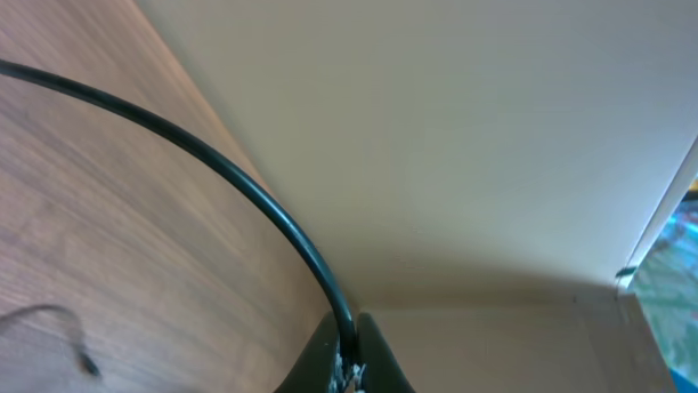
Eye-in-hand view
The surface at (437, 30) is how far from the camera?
~481 mm.
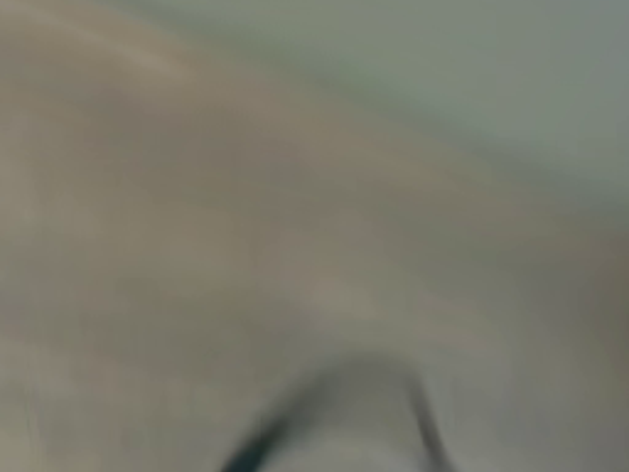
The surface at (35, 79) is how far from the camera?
~437 mm.
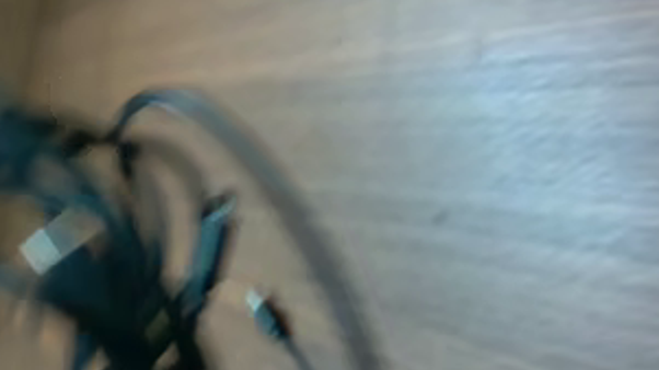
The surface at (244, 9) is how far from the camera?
~501 mm.
